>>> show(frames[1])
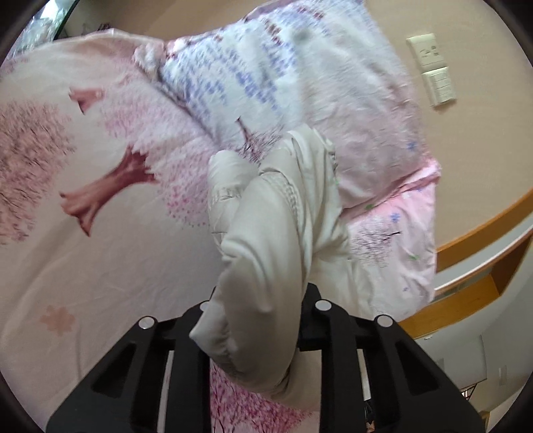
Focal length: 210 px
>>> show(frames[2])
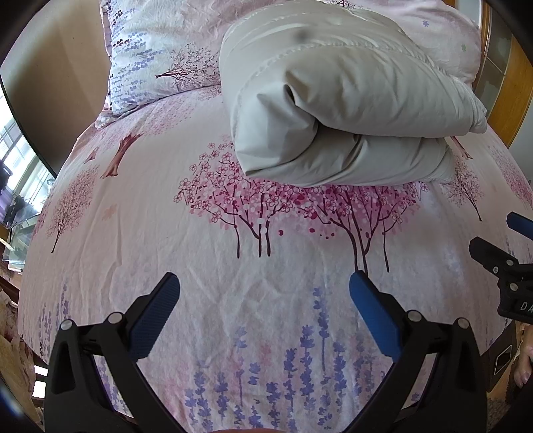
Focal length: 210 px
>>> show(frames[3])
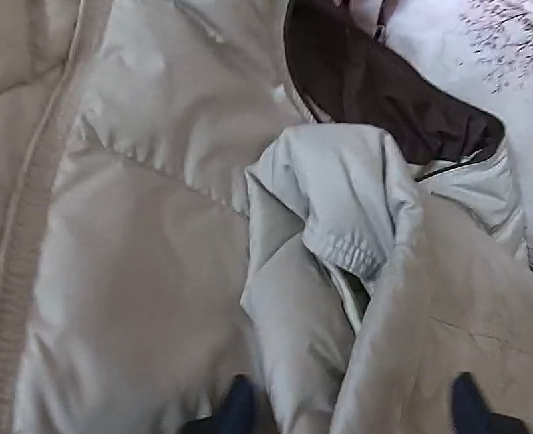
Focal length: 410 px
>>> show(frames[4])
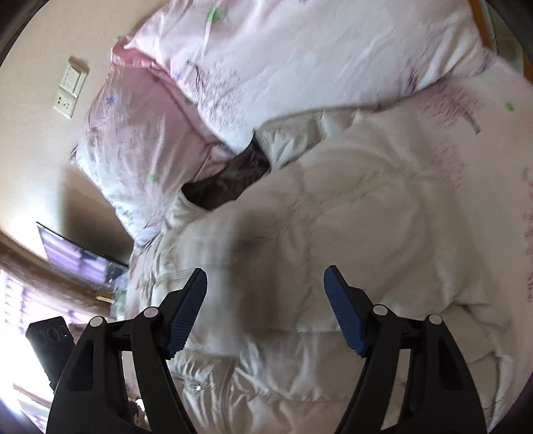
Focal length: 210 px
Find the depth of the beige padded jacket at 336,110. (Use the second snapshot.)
approx. 7.8 cm
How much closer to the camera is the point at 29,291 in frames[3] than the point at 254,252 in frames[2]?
5.4 cm
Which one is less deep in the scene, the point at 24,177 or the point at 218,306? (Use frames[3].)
the point at 24,177
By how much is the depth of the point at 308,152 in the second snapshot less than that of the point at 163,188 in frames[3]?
2.6 cm
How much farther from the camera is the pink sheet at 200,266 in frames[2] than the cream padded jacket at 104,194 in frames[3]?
2.4 cm
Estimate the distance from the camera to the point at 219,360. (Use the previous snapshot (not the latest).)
approx. 12.8 cm
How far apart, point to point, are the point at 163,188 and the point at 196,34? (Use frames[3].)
approx. 6.8 cm
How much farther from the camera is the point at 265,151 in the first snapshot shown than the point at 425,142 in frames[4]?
13.8 cm
